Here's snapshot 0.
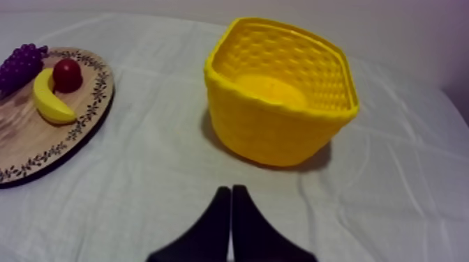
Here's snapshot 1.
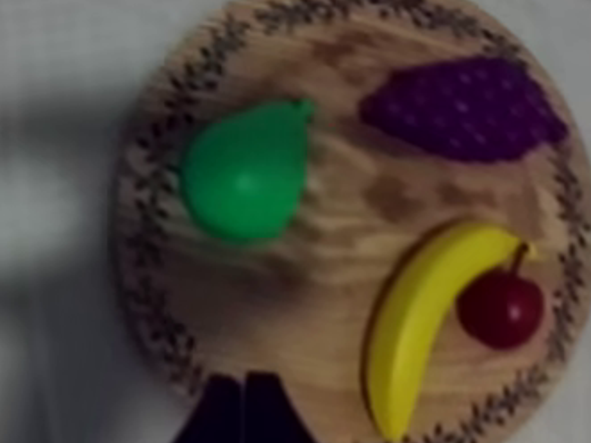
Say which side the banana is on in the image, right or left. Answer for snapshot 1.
right
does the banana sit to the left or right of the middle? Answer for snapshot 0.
left
